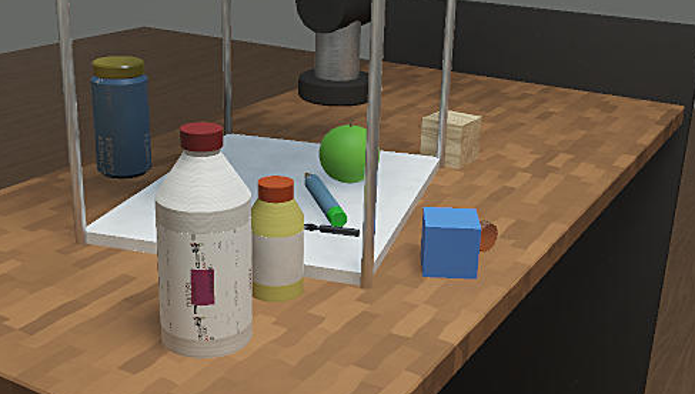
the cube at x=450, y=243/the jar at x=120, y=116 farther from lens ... jar
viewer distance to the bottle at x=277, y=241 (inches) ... 28.3
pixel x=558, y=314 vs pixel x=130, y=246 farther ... pixel x=558, y=314
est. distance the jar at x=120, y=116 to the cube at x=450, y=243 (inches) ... 16.4
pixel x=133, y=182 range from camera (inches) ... 39.5
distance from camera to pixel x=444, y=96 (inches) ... 41.3
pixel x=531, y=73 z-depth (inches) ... 60.1
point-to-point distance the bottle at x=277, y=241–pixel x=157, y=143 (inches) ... 18.7
